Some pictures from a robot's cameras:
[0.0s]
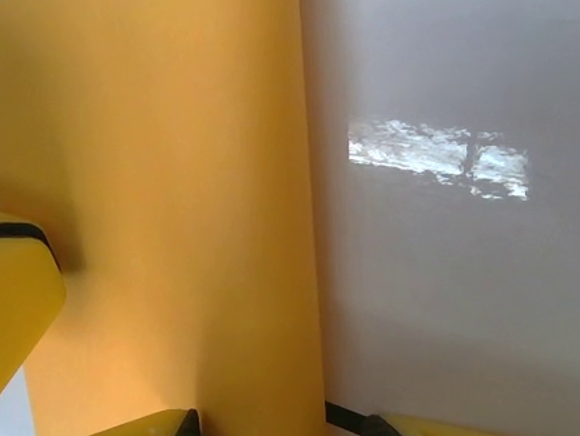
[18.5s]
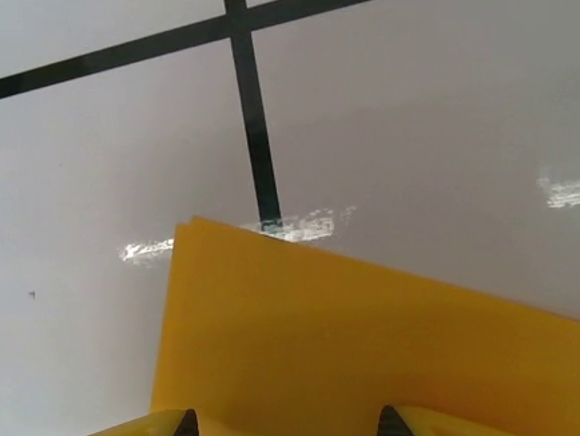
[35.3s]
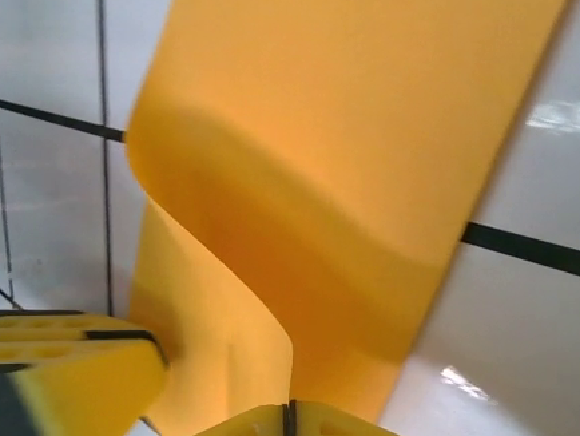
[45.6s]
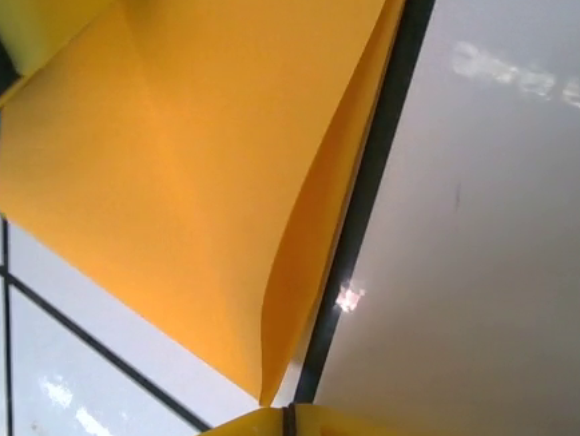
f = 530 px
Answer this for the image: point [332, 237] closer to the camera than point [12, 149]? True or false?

True

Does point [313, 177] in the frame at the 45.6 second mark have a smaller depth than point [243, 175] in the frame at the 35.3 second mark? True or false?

True

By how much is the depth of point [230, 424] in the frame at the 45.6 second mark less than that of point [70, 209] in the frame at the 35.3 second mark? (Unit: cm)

12.1 cm

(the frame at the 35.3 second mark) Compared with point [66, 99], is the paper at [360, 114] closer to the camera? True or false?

True

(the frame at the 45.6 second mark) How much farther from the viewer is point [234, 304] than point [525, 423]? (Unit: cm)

2.5 cm

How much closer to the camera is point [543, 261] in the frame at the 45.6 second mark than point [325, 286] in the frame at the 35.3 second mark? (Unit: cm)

4.8 cm

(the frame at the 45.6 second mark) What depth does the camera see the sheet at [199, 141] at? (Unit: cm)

9.5 cm

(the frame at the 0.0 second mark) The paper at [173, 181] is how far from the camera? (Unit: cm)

8.7 cm

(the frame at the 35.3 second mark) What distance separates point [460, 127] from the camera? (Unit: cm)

9.2 cm

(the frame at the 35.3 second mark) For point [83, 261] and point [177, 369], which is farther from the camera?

Point [83, 261]

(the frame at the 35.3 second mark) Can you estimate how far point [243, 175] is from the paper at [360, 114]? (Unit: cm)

3.7 cm

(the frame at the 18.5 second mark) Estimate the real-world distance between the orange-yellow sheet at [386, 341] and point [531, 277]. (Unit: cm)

2.5 cm

